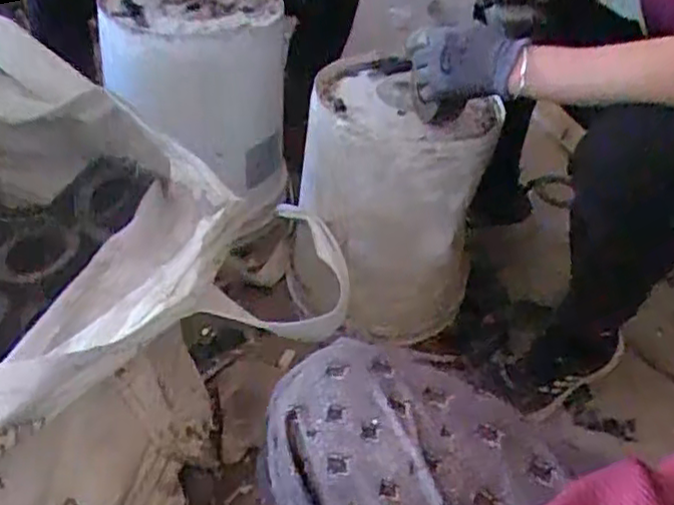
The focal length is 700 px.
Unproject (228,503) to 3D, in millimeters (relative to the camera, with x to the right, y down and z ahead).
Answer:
(-137, 315, 870)

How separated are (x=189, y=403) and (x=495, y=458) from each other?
0.502 m

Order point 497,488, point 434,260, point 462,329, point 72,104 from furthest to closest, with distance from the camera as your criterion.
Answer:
point 462,329 > point 434,260 > point 72,104 > point 497,488

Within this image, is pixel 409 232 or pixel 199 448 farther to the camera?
pixel 409 232

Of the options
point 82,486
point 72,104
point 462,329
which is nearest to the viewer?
point 82,486

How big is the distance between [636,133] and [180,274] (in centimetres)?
53.4

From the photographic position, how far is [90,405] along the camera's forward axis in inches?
28.03

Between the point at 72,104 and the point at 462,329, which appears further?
the point at 462,329

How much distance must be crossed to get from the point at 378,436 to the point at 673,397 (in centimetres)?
81.5

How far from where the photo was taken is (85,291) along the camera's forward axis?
2.351 feet

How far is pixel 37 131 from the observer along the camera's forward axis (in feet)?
3.067

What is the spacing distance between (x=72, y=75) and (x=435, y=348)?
2.156 ft

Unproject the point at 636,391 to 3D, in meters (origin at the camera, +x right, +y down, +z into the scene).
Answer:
(0.441, 0.205, 1.050)

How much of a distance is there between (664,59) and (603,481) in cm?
55.1

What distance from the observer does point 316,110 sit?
3.043 ft

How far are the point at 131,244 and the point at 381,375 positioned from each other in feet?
1.471

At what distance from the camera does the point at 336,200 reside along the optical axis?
36.28 inches

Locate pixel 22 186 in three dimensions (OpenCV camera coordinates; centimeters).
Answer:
(-50.1, -10.5, 109.2)

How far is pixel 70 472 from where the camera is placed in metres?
0.677

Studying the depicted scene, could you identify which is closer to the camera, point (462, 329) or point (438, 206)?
point (438, 206)

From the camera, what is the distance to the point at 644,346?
1.028 metres

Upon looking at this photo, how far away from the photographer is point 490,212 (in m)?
1.209

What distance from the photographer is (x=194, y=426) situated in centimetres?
82.1
